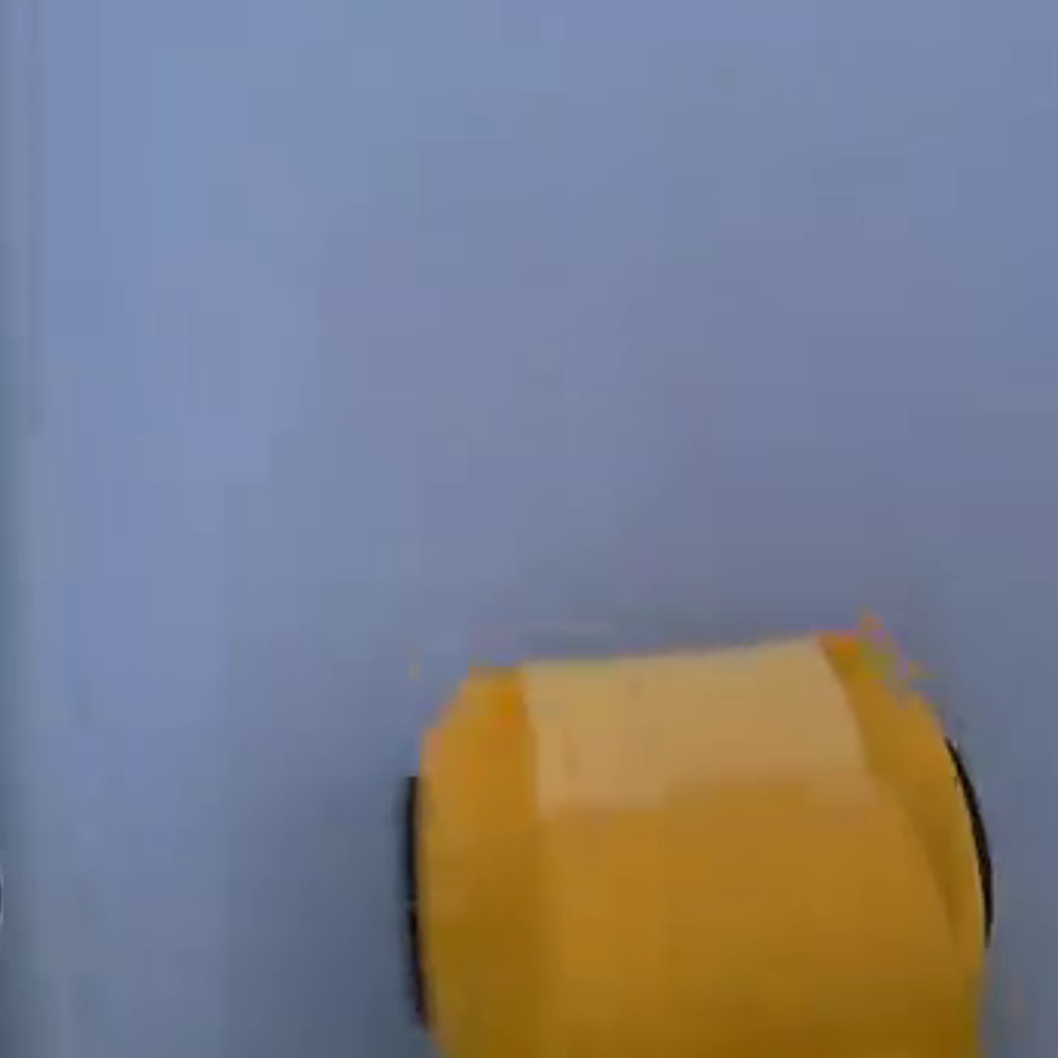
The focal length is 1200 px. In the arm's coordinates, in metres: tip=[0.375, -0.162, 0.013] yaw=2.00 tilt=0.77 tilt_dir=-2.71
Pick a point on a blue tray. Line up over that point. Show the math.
Blue tray: at (506, 233)
Where the gripper would land: (578, 837)
Offset right in the image ≈ -0.009 m
Offset up in the image ≈ 0.077 m
Image right, in the arm's axes = (cos(yaw), sin(yaw)) = (cos(2.00), sin(2.00)) = (-0.416, 0.909)
Image up, in the arm's axes = (-sin(yaw), cos(yaw)) = (-0.909, -0.416)
Move = offset right · image right + offset up · image up = -0.009 · (-0.416, 0.909) + 0.077 · (-0.909, -0.416) = (-0.066, -0.040) m
Goal = tip + move = (0.375, -0.162) + (-0.066, -0.040) = (0.309, -0.202) m
Distance to move = √((-0.066)² + (-0.040)²) = 0.077 m
Lined up to begin with (within 0.02 m)? 0.077 ≥ 0.02, so no
